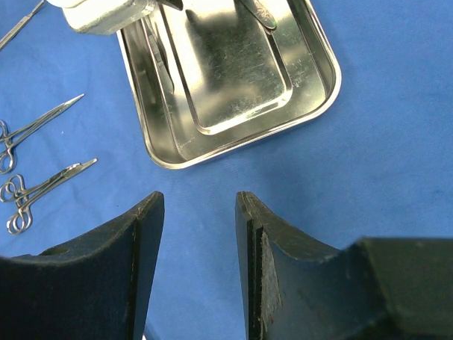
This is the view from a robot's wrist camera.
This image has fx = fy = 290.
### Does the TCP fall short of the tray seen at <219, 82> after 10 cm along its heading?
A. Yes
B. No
A

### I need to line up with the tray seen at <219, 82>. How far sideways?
1.5 cm right

